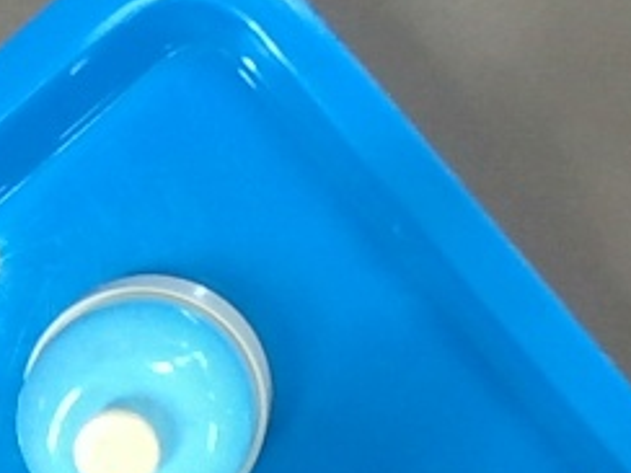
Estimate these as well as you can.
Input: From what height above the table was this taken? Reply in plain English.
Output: It's 26.6 centimetres up.
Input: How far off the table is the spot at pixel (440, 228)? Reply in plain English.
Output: It's 3.0 centimetres up.
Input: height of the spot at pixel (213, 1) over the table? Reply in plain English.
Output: Its height is 3.1 centimetres.
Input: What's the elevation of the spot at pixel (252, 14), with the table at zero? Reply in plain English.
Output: It's 3.1 centimetres up.
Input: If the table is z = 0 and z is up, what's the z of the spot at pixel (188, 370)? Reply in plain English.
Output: It's 3.2 centimetres up.
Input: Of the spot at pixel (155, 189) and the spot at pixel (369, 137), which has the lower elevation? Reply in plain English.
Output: The spot at pixel (155, 189) is lower.
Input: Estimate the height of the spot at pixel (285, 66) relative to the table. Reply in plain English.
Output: It's 3.0 centimetres up.
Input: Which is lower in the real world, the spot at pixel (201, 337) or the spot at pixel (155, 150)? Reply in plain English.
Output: The spot at pixel (155, 150) is lower.
